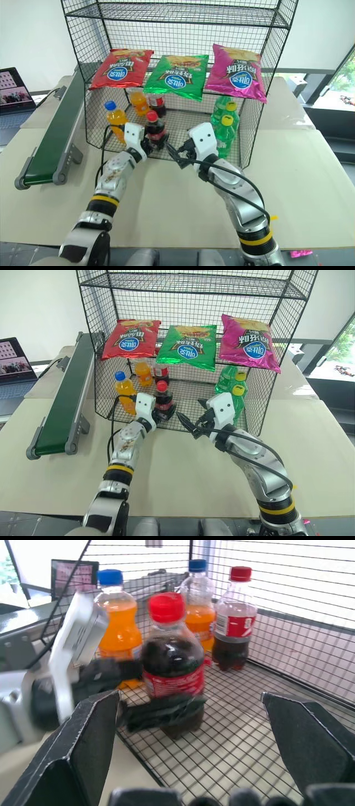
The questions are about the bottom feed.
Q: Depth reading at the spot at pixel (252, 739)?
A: approximately 26 cm
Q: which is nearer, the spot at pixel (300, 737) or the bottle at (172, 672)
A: the spot at pixel (300, 737)
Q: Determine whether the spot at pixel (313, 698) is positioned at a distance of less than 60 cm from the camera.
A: yes
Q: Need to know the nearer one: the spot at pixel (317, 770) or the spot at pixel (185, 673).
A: the spot at pixel (317, 770)
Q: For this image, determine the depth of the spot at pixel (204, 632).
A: approximately 38 cm
